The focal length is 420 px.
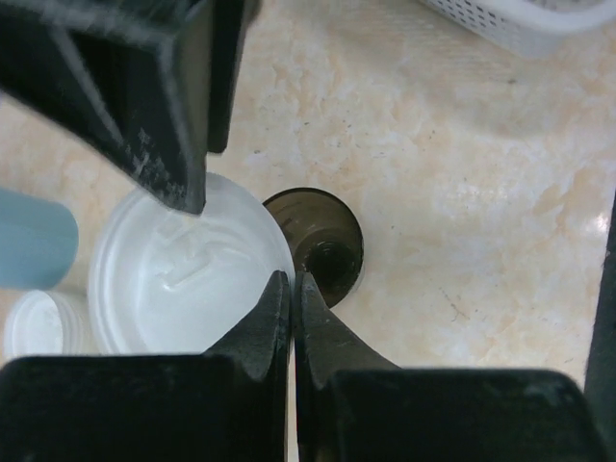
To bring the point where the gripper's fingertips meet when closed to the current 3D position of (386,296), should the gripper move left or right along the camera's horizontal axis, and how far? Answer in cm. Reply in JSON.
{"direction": "right", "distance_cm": 7.1}

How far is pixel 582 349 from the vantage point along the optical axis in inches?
12.05

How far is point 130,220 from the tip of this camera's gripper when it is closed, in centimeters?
6.9

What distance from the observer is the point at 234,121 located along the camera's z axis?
0.429 m

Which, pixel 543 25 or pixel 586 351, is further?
pixel 586 351

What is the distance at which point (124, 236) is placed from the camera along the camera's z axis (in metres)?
0.161

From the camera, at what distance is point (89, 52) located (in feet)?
0.285

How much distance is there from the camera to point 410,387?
0.105 ft

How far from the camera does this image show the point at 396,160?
373 millimetres

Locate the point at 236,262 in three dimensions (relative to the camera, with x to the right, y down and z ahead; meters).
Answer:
(-0.027, 0.012, 0.157)

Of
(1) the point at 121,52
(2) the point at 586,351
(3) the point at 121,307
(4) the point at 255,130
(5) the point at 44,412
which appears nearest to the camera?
(5) the point at 44,412

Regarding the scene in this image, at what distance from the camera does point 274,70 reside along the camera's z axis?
1.402 ft

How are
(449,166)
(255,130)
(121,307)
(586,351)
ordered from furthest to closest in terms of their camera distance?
(255,130) > (449,166) > (586,351) > (121,307)

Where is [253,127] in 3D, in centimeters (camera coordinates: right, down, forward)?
(-5.6, -10.5, 42.1)

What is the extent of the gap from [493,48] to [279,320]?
36.5cm

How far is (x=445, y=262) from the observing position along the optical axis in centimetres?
34.5

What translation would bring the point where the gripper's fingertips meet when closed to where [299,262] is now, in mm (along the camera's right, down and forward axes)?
(-2, 8, 215)

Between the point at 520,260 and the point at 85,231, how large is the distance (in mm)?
437

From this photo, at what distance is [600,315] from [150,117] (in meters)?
0.338

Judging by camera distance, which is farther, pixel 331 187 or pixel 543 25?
pixel 331 187

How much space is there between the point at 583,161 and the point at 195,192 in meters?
0.325

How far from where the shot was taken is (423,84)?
1.244 feet

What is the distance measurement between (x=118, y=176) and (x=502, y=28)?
39.9cm

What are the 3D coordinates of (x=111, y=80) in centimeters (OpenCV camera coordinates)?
(-4.7, -3.6, 9.8)

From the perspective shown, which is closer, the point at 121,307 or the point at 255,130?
the point at 121,307

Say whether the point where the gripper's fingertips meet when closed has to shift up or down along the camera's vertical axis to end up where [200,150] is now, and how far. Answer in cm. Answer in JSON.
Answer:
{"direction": "up", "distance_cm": 4.2}

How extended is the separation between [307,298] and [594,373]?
291 millimetres
